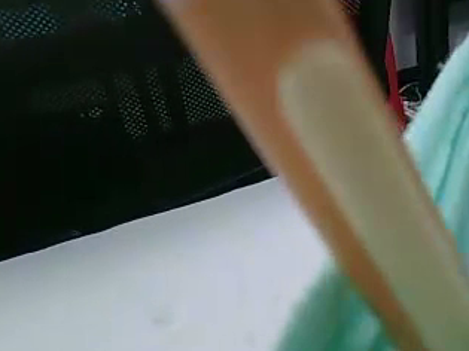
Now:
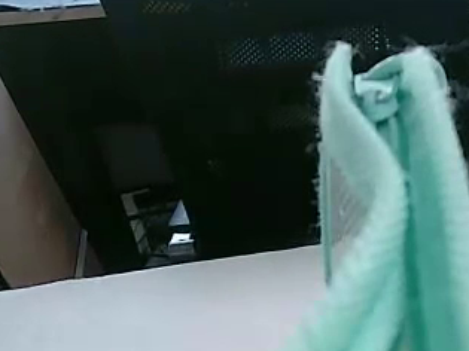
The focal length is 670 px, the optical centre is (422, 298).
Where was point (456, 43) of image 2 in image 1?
hidden
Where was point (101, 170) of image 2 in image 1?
out of view
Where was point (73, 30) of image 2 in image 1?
out of view
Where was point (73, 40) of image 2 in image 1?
out of view
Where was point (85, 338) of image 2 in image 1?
out of view
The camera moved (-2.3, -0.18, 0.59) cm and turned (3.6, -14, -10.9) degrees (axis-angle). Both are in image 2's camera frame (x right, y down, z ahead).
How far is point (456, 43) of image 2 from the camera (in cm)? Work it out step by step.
Same point in image 1: hidden, so can't triangulate
Depth ≈ 54.2 cm
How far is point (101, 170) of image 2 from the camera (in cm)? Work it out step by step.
Same point in image 1: out of view, so can't triangulate
Depth ≈ 148.3 cm
